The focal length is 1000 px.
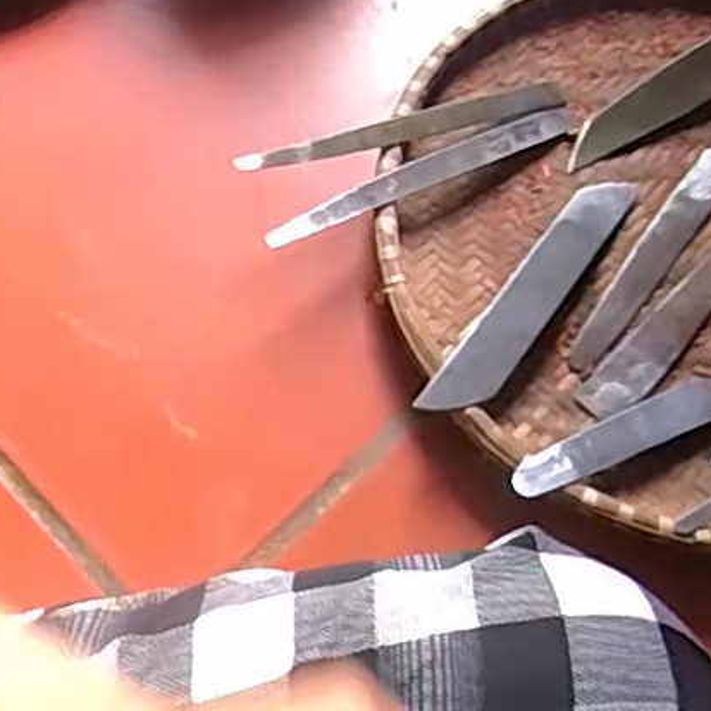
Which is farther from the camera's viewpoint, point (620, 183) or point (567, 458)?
point (620, 183)

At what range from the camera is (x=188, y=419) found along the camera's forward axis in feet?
1.59

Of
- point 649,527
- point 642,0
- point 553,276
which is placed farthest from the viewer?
point 642,0

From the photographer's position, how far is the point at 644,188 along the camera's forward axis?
0.53 m

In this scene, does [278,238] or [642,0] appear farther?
[642,0]

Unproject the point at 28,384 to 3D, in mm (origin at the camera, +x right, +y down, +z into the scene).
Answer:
(-161, 14, 488)

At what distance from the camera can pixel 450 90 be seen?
54.6 cm

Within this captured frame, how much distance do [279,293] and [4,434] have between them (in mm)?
151

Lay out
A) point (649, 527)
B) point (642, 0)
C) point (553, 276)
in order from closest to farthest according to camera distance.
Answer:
point (649, 527) → point (553, 276) → point (642, 0)

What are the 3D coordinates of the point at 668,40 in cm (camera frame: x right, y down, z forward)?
(17.9, -18.0, 56.7)

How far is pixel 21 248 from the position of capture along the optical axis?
0.52m

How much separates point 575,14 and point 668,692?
400 mm

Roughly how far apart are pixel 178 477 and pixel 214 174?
0.550 ft

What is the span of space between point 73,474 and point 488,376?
202mm

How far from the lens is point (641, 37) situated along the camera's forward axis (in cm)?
56.6

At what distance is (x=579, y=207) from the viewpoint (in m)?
0.52

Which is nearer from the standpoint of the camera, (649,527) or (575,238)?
(649,527)

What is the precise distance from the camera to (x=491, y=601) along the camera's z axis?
0.32m

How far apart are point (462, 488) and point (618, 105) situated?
23.0 cm

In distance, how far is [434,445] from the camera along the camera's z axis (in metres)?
0.48

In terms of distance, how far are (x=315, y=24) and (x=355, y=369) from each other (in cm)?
22.0

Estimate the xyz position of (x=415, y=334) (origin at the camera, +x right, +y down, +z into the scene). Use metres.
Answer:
(0.029, -0.010, 0.476)

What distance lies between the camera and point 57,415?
18.95 inches
